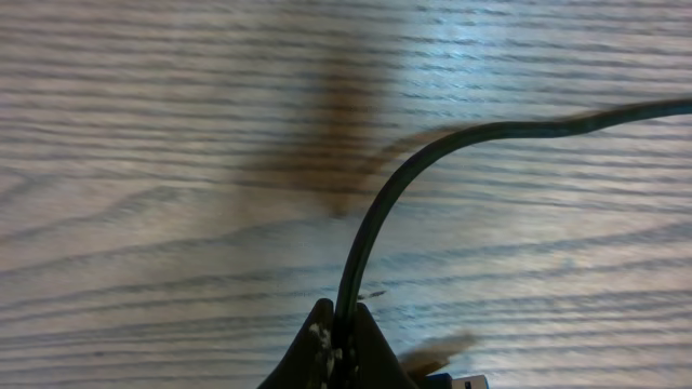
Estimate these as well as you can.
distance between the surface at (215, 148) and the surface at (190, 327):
0.073 metres
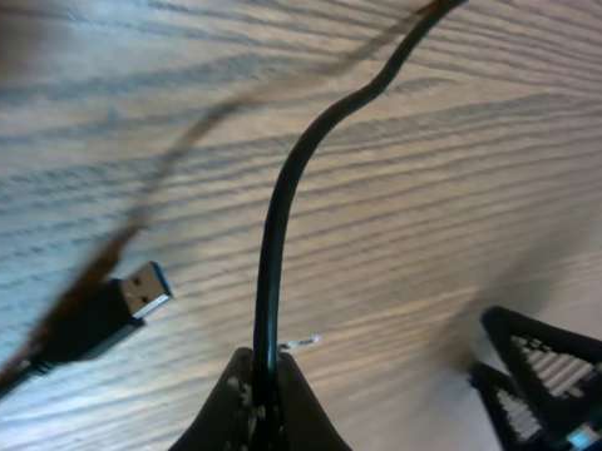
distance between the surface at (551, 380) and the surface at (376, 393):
0.101 metres
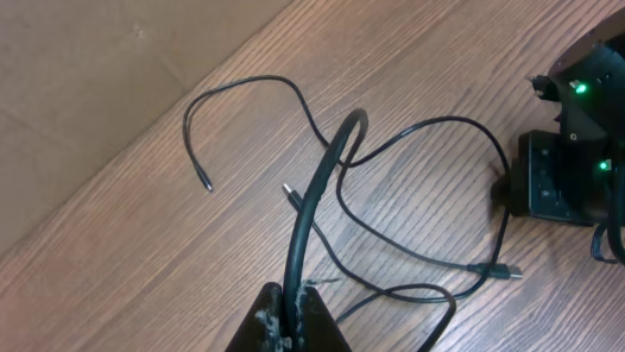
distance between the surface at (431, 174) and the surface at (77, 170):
0.417 metres
